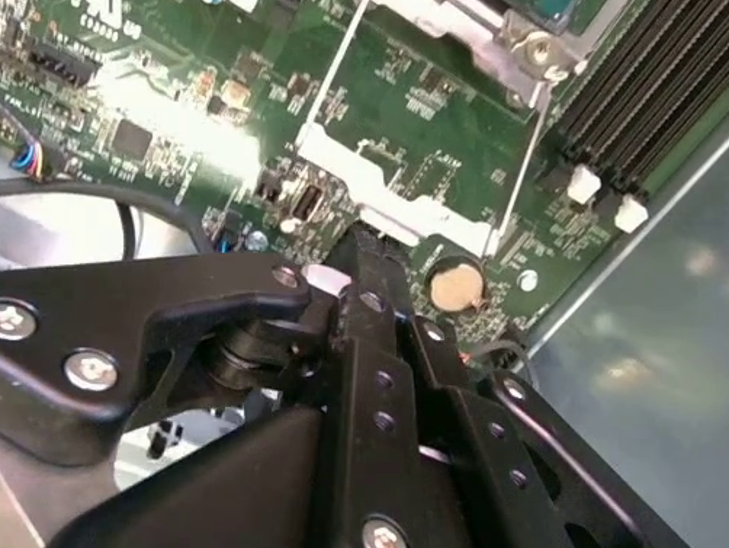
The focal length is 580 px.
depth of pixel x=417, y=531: 65 mm
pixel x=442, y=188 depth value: 199 mm
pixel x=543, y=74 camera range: 177 mm
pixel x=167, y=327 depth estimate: 87 mm
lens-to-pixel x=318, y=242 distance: 206 mm
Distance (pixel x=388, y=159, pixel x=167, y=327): 121 mm
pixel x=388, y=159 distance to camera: 192 mm
